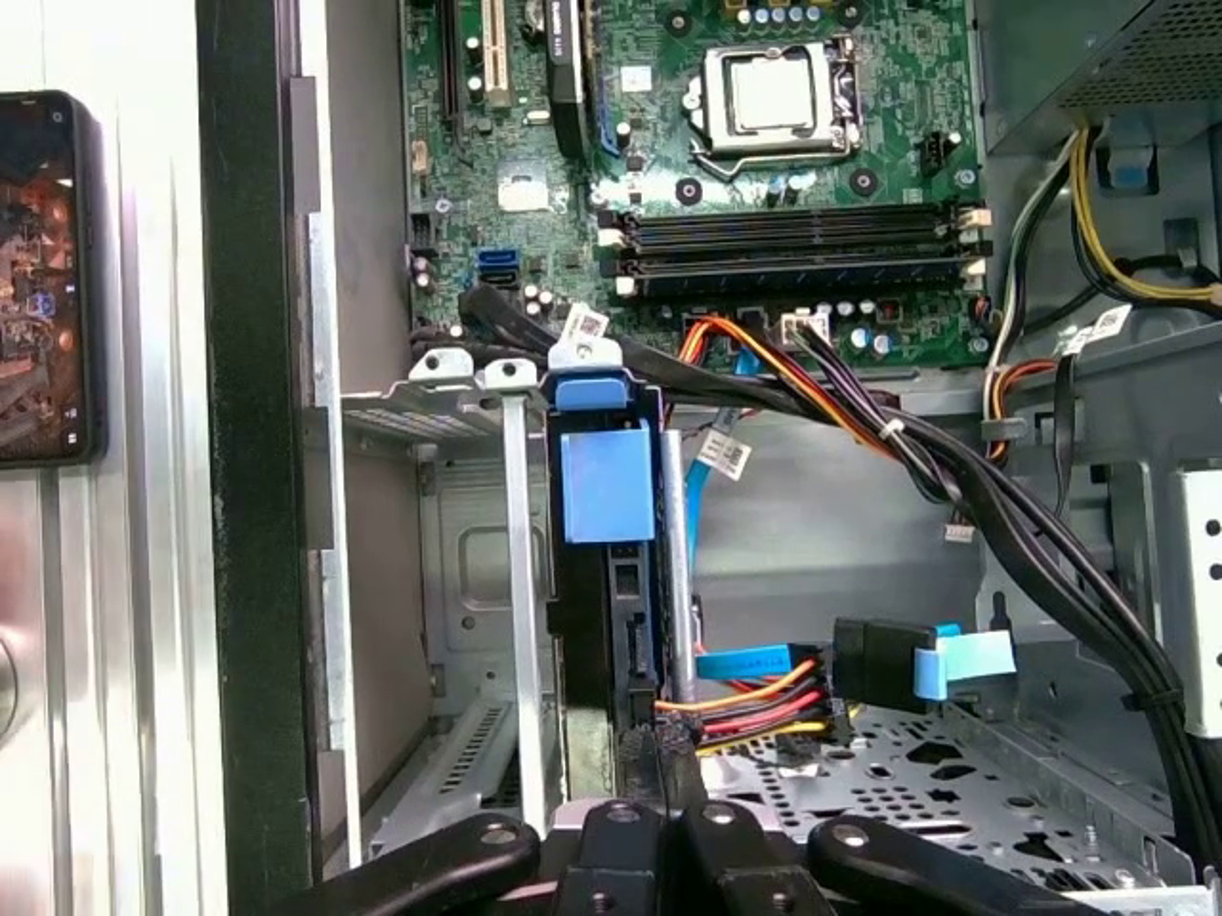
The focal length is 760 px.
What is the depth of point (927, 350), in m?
0.32
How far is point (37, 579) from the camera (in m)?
0.34
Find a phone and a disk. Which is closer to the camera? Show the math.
Phone: pixel (44, 277), depth ~ 32.9 cm
Disk: pixel (606, 489), depth ~ 17.7 cm
Comparison: 17.7 < 32.9
Closer to the camera: disk
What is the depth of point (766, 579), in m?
0.33
